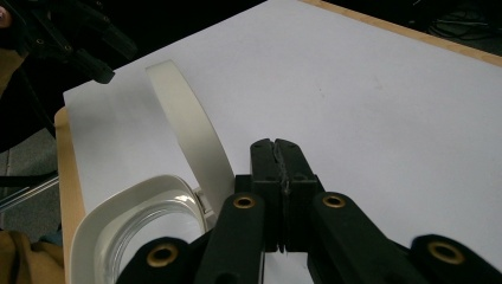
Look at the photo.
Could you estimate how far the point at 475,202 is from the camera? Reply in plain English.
Approximately 221 millimetres.
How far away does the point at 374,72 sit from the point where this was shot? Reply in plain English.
356 millimetres or so.
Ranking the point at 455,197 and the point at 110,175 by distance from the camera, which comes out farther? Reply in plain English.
The point at 110,175 is the farther one.
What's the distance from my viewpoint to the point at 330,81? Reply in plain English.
It's roughly 360 millimetres from the lens.
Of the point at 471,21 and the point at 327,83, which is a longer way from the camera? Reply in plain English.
The point at 471,21, I'd say.
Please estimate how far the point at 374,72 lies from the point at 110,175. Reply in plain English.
Around 373 millimetres.
